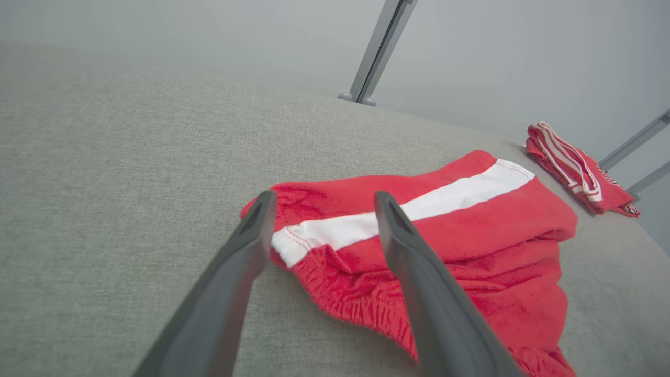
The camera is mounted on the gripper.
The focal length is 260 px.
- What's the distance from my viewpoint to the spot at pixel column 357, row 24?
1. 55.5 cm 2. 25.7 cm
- 1.
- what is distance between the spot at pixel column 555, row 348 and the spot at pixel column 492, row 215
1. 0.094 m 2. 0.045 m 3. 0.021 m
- 1.
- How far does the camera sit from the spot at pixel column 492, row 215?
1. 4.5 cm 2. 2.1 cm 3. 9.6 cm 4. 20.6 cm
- 4.
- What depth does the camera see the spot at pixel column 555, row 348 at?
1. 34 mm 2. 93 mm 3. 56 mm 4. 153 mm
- 4.
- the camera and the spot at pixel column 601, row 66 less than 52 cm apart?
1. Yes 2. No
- 2.
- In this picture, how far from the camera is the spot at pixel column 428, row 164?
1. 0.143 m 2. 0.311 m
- 2.
